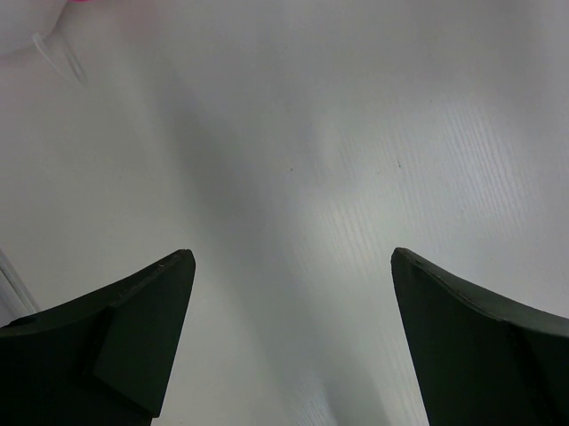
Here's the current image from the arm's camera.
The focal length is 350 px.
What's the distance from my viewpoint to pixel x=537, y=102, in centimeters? 26.0 centimeters
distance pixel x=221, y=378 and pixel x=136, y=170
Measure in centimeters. 21.3 centimeters
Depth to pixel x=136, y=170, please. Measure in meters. 0.283 meters
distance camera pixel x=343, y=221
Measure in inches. 11.4 inches
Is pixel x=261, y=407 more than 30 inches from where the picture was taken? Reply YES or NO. NO
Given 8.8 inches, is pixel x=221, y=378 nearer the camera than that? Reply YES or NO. NO
